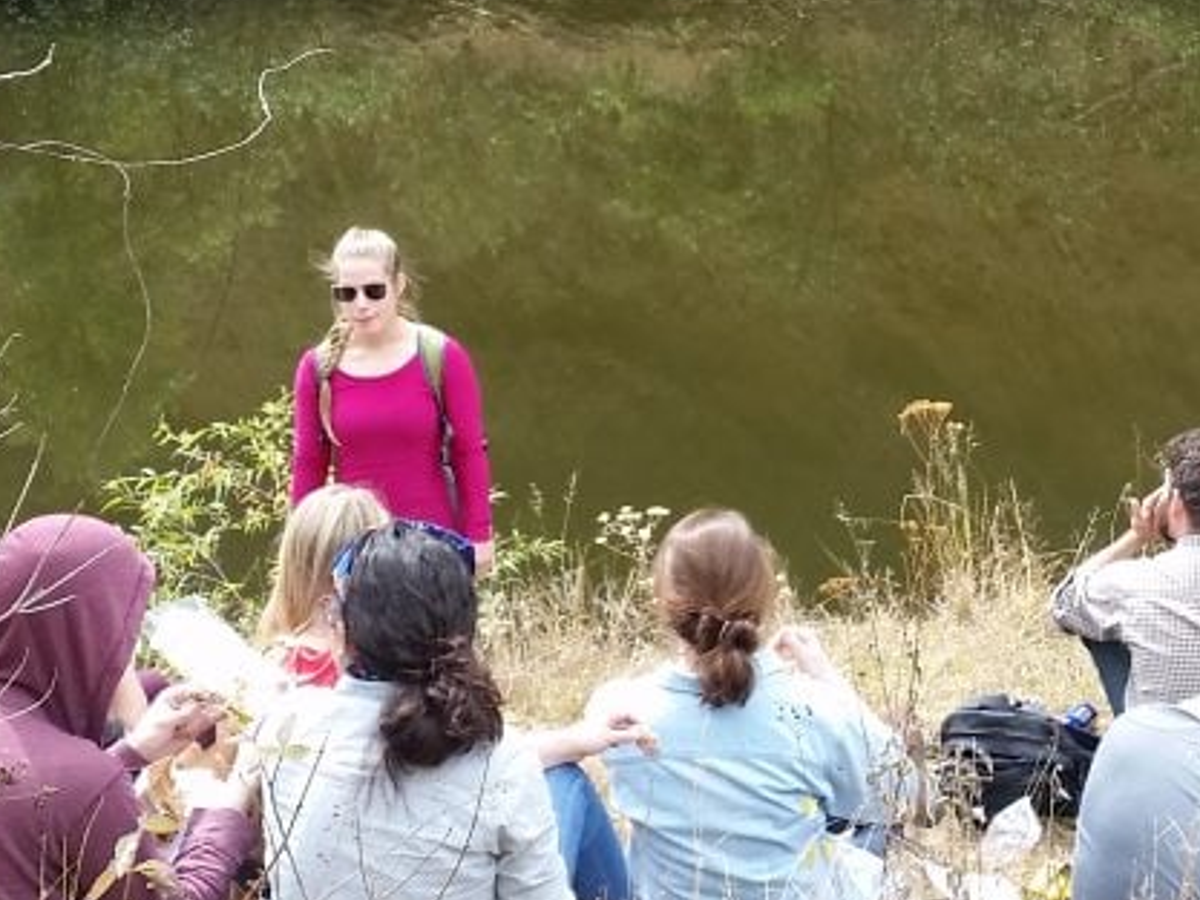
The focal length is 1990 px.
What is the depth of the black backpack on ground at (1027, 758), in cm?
398.0
